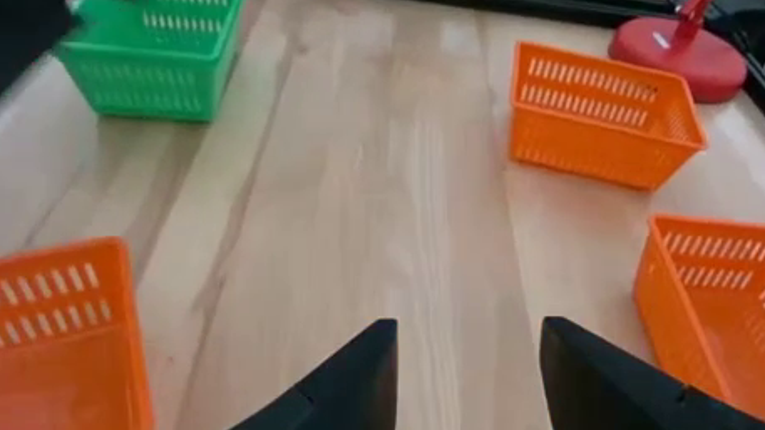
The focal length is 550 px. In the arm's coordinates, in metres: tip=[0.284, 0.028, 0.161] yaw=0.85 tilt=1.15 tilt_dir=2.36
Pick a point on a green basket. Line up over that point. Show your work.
Green basket: at (148, 57)
Where the gripper would land: below the image
Gap right in the image ≈ -0.182 m
Gap up in the image ≈ 0.285 m
Image right, in the arm's axes = (cos(yaw), sin(yaw)) = (cos(0.85), sin(0.85)) = (0.660, 0.751)
Image up, in the arm's axes = (-sin(yaw), cos(yaw)) = (-0.751, 0.660)
Move = gap right × image right + gap up × image up = -0.182 × (0.660, 0.751) + 0.285 × (-0.751, 0.660) = (-0.334, 0.051) m
New position = tip + move = (0.284, 0.028) + (-0.334, 0.051) = (-0.050, 0.079) m
Length of the move = √((-0.334)² + 0.051²) = 0.338 m
Lined up already (within 0.02 m)? 0.338 ≥ 0.02, so no
